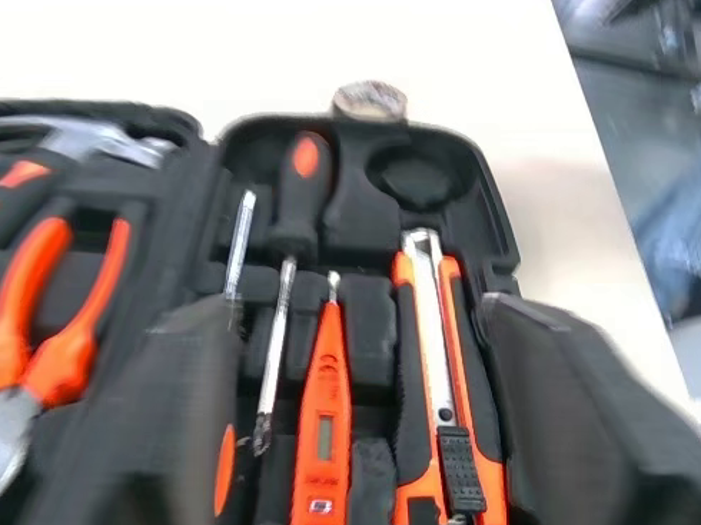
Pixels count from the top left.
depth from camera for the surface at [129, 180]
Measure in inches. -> 10.7 inches
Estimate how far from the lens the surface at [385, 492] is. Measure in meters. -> 0.182 meters
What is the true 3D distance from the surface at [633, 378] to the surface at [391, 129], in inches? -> 10.4 inches
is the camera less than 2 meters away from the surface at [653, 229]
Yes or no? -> Yes
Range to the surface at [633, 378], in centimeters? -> 7.3 centimeters
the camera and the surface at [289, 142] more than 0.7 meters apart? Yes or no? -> No
